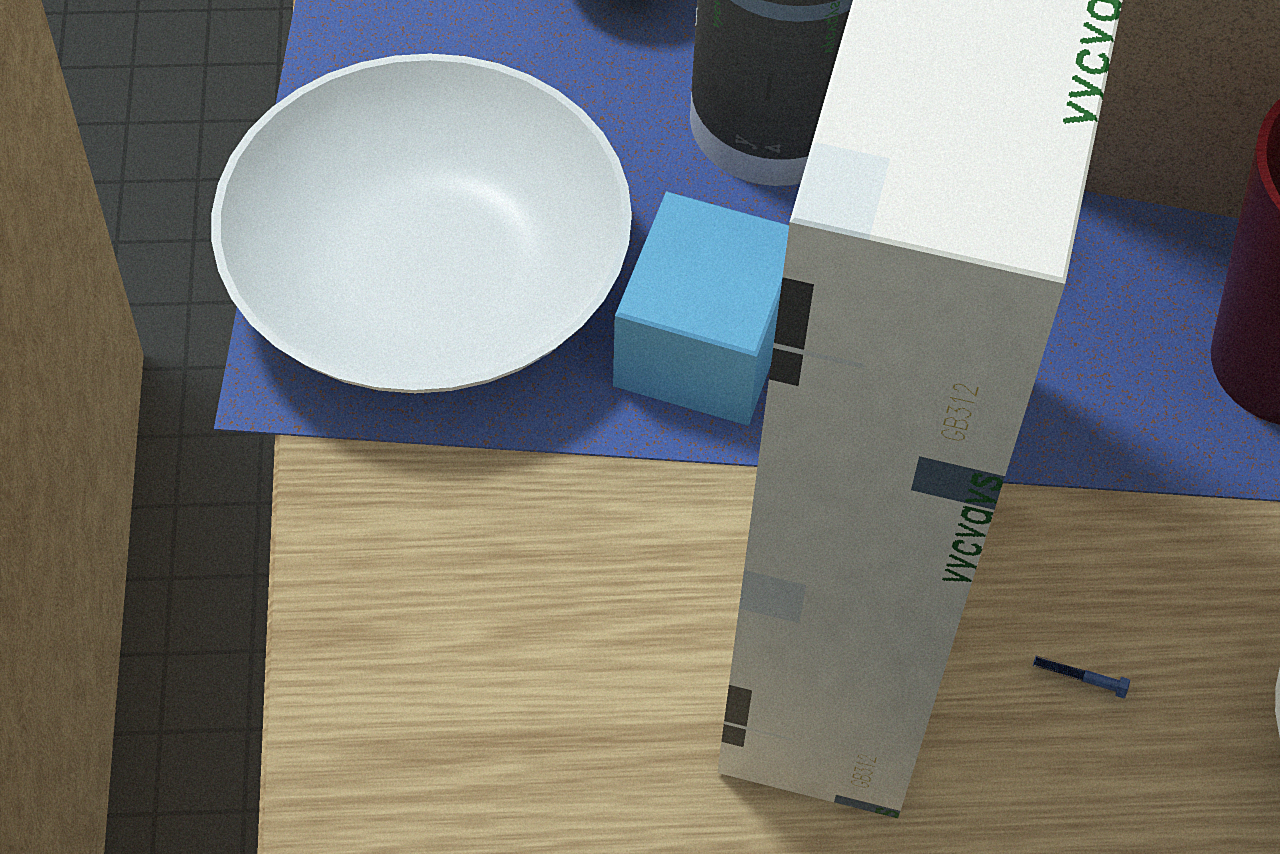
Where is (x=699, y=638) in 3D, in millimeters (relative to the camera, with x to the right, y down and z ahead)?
(19, 67, 724)

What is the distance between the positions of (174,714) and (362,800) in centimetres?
75.3

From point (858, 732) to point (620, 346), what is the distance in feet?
0.541

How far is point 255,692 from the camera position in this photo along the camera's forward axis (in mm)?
1424

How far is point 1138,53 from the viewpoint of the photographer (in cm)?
75.6

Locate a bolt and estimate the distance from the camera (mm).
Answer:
[1085,676], 714 mm

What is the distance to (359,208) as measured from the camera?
80.3cm

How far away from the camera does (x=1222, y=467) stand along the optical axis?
0.760 m

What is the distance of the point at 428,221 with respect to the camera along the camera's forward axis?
80.1 centimetres

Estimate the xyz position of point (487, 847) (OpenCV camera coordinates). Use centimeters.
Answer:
(-4.6, 12.6, 68.5)

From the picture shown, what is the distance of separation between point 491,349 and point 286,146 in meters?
0.104

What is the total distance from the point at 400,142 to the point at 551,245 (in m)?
0.068

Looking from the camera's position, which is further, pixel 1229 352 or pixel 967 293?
pixel 1229 352

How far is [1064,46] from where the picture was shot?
48.7 centimetres

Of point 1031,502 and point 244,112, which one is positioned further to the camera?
point 244,112

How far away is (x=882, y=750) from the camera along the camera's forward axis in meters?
0.655

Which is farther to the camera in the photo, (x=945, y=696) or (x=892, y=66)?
(x=945, y=696)

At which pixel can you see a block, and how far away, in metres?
(702, 309), 0.735 metres

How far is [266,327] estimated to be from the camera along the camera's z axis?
74.0 centimetres
